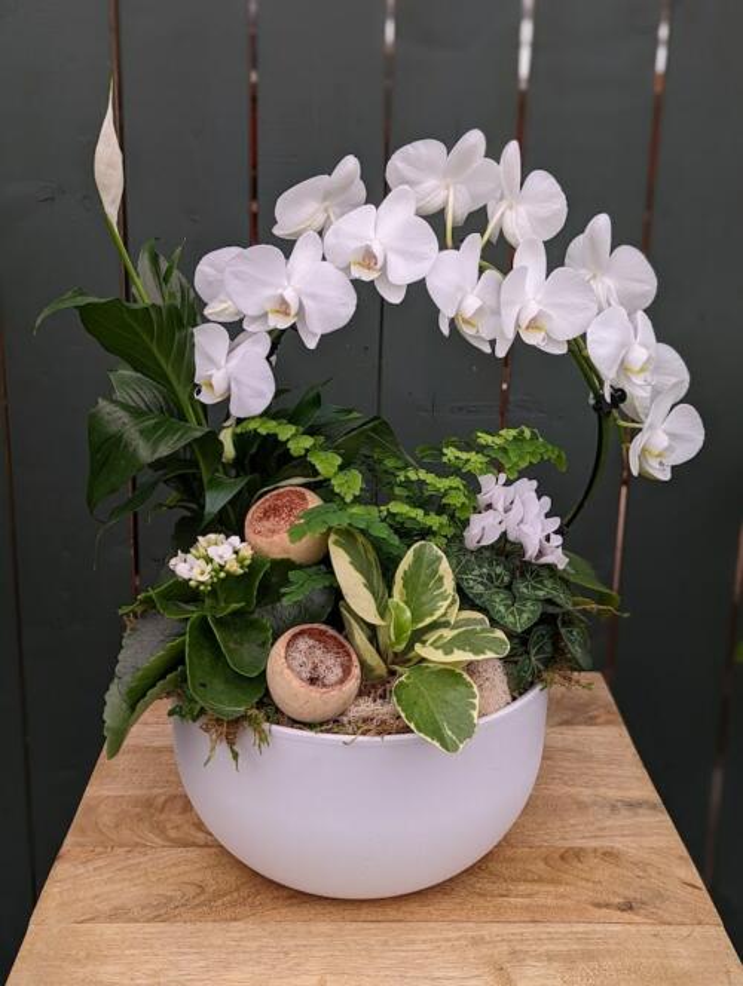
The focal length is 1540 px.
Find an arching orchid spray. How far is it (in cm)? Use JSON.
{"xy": [458, 296], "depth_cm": 113.9}
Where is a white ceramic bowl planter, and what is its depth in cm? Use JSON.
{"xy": [366, 801], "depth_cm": 108.2}
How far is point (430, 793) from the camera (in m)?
1.092
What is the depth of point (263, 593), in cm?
116.3
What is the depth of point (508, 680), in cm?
116.1
